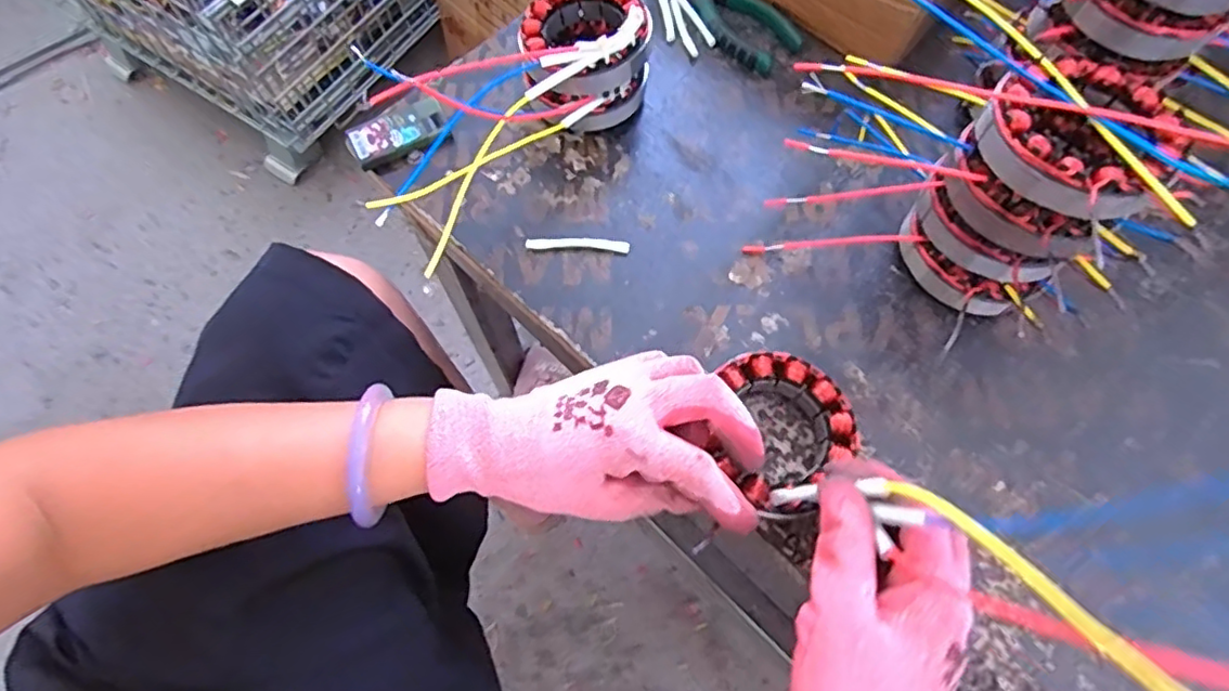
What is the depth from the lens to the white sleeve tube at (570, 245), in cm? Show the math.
Edge pixels: (524, 243), (630, 247)
True size across the line of sight ≈ 6.9 cm
Apparent size = √((630 − 524)² + (247 − 243)²) = 106 px
Focal length ≈ 660 px
Depth = focal length × true size ÷ apparent size = 660 × 6.9 ÷ 106 = 43.0 cm
